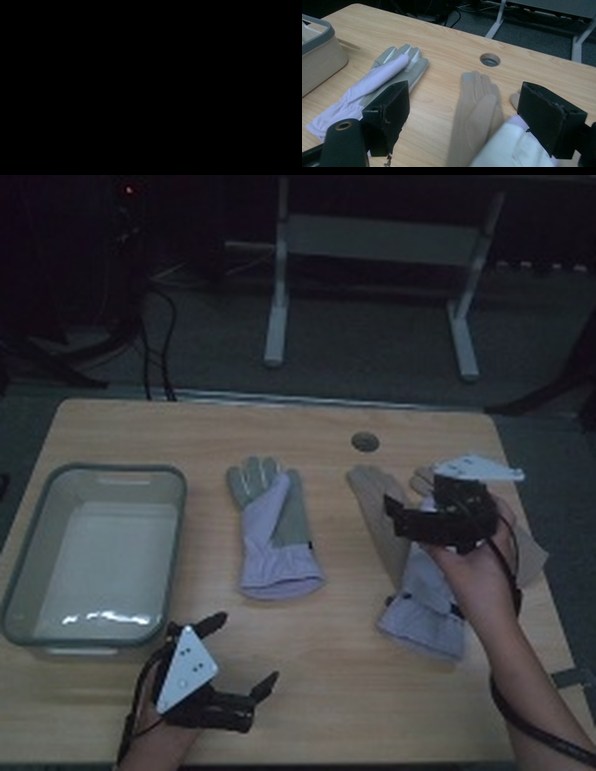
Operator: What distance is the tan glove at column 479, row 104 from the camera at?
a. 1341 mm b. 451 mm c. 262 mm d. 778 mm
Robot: c
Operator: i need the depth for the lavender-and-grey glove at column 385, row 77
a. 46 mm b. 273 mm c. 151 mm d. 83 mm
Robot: b
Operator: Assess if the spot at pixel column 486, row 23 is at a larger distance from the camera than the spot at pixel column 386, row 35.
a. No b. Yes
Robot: b
